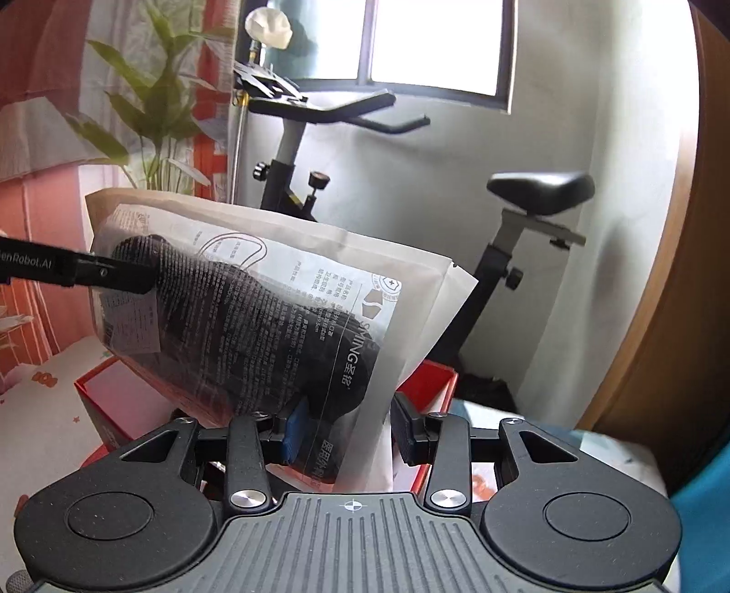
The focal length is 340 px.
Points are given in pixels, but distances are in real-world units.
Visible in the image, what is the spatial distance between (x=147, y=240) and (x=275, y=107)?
0.528 meters

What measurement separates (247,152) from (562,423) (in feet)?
4.257

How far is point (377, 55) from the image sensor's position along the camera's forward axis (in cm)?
96.2

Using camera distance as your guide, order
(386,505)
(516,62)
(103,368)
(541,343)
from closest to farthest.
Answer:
(386,505) < (103,368) < (516,62) < (541,343)

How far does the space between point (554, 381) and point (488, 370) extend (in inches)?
15.51

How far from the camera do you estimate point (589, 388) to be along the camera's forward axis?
53.1 centimetres

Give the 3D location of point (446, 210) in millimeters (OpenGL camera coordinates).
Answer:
(306, 335, -989)

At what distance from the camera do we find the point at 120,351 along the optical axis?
20.4 cm

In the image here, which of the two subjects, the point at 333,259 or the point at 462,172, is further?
the point at 462,172

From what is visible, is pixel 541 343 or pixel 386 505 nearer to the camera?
pixel 386 505

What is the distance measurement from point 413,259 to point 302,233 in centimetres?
5.1

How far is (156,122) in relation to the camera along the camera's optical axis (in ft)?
1.663

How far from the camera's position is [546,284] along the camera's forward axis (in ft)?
3.136

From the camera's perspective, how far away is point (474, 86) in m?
0.905

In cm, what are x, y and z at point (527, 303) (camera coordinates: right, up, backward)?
(58.8, 5.2, -101.1)

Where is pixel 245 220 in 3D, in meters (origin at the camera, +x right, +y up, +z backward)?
(-0.050, 0.048, -0.157)

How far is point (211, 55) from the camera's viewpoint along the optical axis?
1.766ft

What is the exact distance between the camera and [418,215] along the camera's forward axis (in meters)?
1.032

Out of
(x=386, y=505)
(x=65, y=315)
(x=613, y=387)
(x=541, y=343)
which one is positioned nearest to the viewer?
(x=386, y=505)

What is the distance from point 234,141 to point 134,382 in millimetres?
1077

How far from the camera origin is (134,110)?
1.473 ft

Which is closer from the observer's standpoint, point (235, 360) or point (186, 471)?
point (186, 471)

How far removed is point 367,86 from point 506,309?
0.919 m
